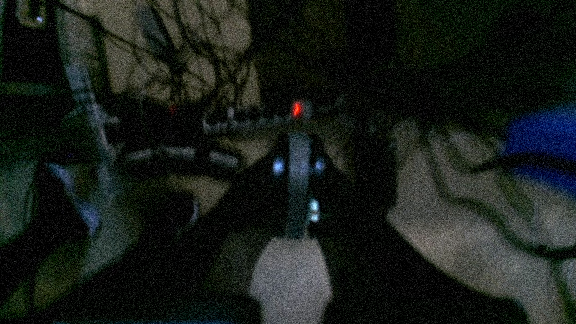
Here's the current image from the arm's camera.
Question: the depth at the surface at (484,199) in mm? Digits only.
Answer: 354

